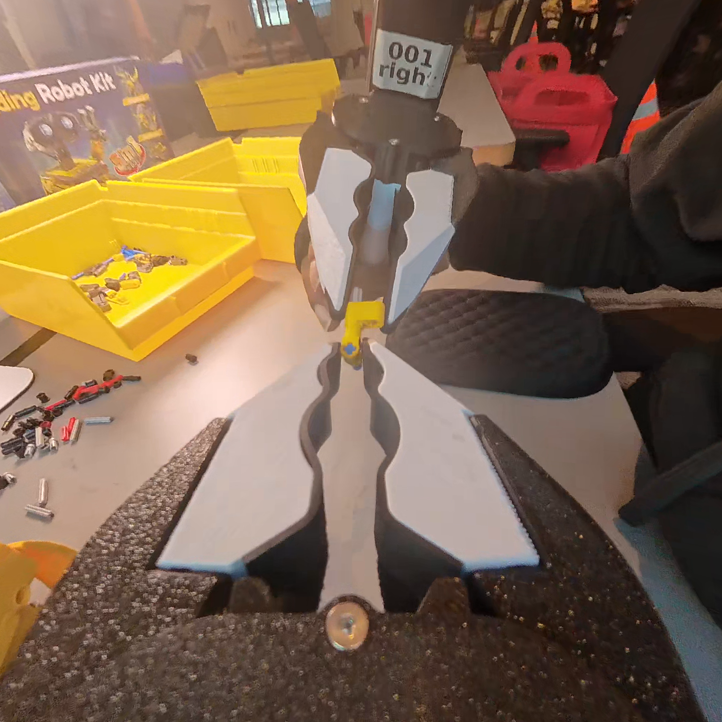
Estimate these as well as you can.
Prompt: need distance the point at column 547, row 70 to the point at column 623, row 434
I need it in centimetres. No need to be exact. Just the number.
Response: 132

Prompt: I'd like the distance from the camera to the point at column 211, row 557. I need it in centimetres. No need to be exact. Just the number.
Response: 6

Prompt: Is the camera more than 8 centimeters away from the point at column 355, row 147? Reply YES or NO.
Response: YES

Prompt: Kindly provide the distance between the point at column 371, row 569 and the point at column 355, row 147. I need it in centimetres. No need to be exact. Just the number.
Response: 23

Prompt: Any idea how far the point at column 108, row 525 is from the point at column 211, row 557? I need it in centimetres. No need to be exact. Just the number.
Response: 2

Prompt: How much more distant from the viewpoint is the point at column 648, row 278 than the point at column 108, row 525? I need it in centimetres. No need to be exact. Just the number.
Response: 27

